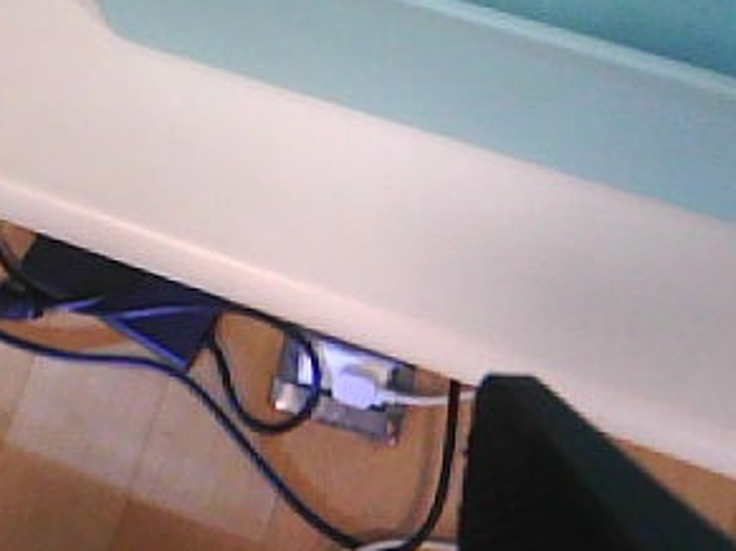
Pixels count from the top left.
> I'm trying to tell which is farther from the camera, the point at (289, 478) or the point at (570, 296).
The point at (289, 478).
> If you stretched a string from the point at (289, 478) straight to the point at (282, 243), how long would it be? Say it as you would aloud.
Seventy-three centimetres.
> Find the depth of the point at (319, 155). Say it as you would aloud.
Thirty-nine centimetres.
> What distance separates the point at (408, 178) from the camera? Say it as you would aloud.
Thirty-nine centimetres.
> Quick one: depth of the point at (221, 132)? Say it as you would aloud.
Thirty-nine centimetres.
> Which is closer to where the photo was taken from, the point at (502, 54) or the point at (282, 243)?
The point at (502, 54).
